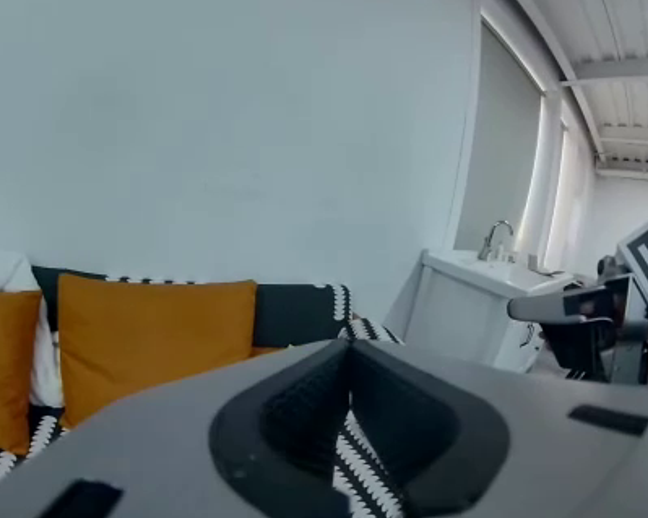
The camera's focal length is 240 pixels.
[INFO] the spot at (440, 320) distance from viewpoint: 104.8 cm
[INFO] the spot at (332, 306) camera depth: 88.5 cm
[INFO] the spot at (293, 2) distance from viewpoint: 56.7 cm
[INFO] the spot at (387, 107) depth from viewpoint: 83.1 cm
